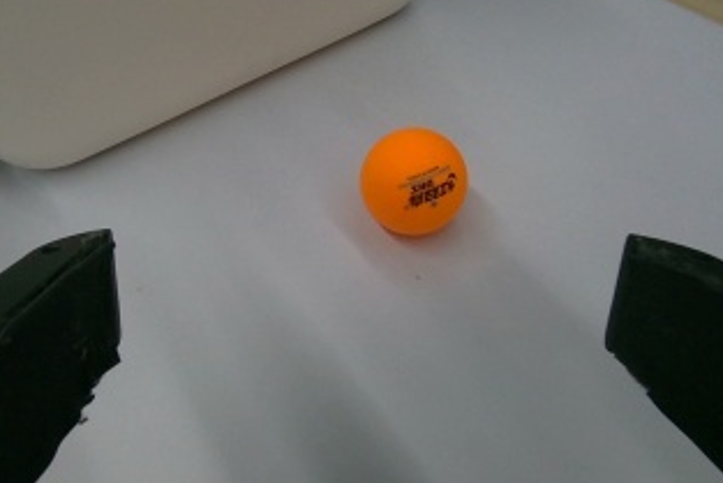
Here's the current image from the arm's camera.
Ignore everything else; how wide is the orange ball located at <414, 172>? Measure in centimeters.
Approximately 3.8 cm.

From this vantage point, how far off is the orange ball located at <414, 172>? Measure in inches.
Approximately 6.8 in.

